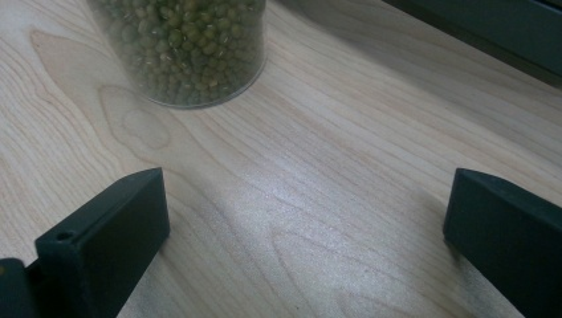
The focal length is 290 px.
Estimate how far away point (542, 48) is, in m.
0.106
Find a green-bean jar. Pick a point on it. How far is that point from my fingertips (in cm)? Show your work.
Where the fingertips would meet: at (303, 175), depth ≈ 11.2 cm
Green-bean jar: at (186, 43), depth ≈ 8.9 cm
Ahead = object depth − fingertip depth = 8.9 − 11.2 = -2.3 cm
Right of the fingertips ≈ -3.8 cm
Down from the fingertips ≈ -4.2 cm
Distance = √(ahead² + right² + down²) = √((-2.3)² + (-3.8)² + (-4.2)²) = 6.1 cm
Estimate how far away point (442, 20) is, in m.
0.131
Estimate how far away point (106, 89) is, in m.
0.118
